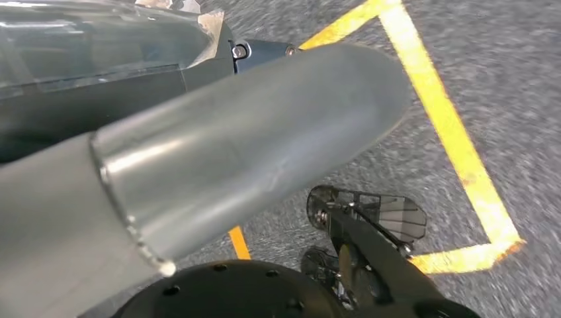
**I'd like the distance from the camera to the spot at (x=522, y=133).
(a) 0.124 metres (b) 0.069 metres**
(a) 0.124 metres

**How far is it from the spot at (x=483, y=126) over to the spot at (x=515, y=103)?**
0.015 metres

**I'd like the distance from the camera to the spot at (x=452, y=47).
(a) 0.131 metres (b) 0.237 metres**
(a) 0.131 metres

**Estimate the camera's range to the spot at (x=515, y=103).
(a) 0.076 metres (b) 0.123 metres**
(b) 0.123 metres

**What distance is the spot at (x=483, y=126) from the camera at?
(a) 0.130 metres (b) 0.072 metres**
(a) 0.130 metres

**So how far away from us is the spot at (x=540, y=175) in this picture?
(a) 0.064 metres (b) 0.122 metres (c) 0.454 metres (d) 0.236 metres**
(b) 0.122 metres

**How far is the spot at (x=485, y=126) from where the picture was taken?
(a) 0.129 metres (b) 0.246 metres**
(a) 0.129 metres

**Work out how far the spot at (x=483, y=89) is from the camera's viewpoint.
(a) 0.493 metres (b) 0.967 metres (c) 0.251 metres (d) 0.128 metres**
(d) 0.128 metres

